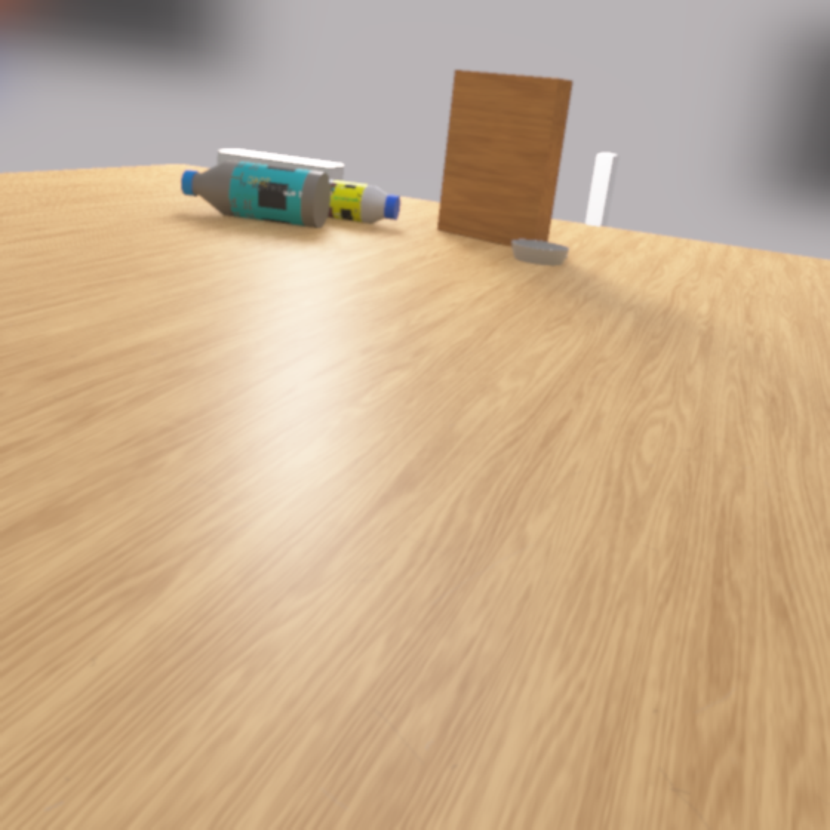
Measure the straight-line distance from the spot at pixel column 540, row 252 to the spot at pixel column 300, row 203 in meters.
0.274
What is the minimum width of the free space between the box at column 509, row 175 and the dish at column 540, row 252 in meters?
0.027
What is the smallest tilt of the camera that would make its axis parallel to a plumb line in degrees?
70
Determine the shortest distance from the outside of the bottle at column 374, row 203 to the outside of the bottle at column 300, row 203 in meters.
0.040
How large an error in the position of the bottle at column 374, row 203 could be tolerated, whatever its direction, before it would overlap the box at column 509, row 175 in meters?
0.048
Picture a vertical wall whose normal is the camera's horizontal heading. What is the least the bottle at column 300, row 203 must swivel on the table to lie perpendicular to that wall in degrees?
80
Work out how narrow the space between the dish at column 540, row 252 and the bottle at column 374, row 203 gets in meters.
0.177
